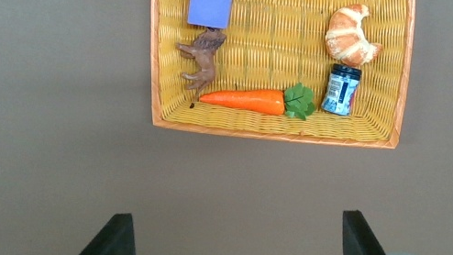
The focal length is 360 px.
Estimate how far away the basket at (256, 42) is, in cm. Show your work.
Actual size: about 39.2 cm
Edge pixels: (152, 33), (410, 56)
Size in the image = sqrt((410 - 152)^2 + (56 - 33)^2) = 259 px
Depth = focal length * actual size / size in the image = 360 * 39.2 / 259 = 54.5 cm
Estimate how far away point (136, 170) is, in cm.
63.2
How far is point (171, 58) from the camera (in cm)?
56.8
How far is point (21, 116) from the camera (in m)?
0.618
